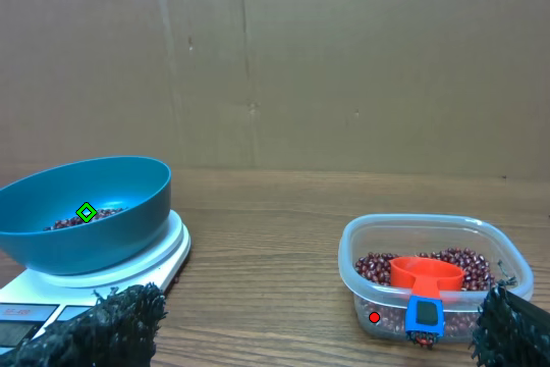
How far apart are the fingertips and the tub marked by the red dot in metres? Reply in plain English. Something like 0.203 m.
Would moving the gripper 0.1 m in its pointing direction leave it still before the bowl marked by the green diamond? Yep.
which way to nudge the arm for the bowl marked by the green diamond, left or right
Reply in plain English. My answer: left.
